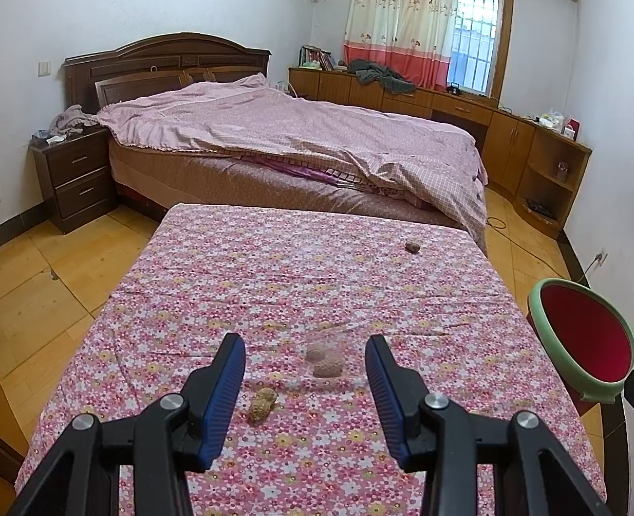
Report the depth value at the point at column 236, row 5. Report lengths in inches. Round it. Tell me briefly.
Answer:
In camera coordinates, the point at column 236, row 5 has a depth of 83 inches.
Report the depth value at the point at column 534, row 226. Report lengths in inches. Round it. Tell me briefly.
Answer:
In camera coordinates, the point at column 534, row 226 has a depth of 84 inches.
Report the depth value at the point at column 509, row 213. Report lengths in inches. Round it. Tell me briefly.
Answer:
In camera coordinates, the point at column 509, row 213 has a depth of 91 inches.
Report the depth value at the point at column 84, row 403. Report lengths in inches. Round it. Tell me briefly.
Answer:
In camera coordinates, the point at column 84, row 403 has a depth of 8 inches.
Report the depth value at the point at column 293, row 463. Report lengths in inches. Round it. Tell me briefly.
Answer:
In camera coordinates, the point at column 293, row 463 has a depth of 8 inches.
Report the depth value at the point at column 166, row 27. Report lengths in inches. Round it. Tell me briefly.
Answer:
In camera coordinates, the point at column 166, row 27 has a depth of 66 inches.
